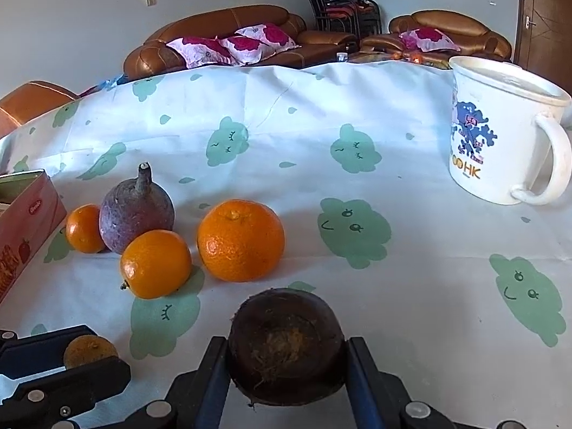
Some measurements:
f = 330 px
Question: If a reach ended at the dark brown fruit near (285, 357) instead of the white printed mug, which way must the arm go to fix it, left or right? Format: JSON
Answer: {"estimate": "right"}

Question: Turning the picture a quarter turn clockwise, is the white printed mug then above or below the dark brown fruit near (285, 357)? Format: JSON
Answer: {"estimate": "below"}

